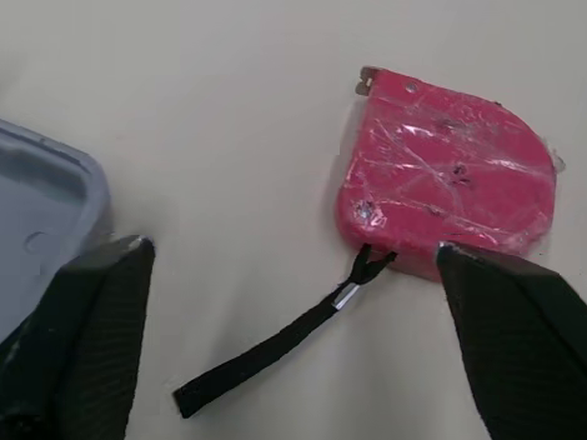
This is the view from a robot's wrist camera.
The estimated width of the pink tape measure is 0.055 metres.
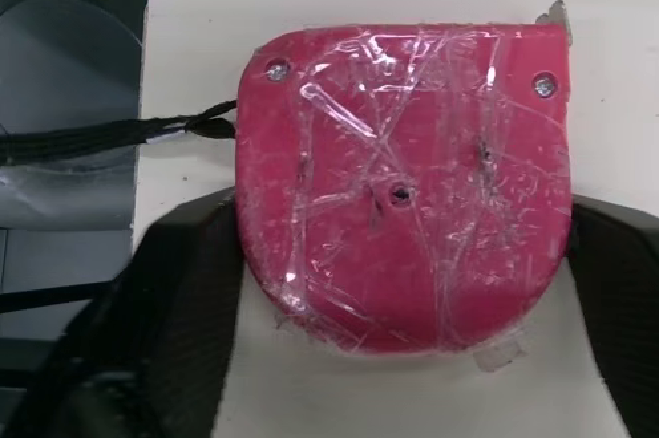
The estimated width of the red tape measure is 0.055 metres.
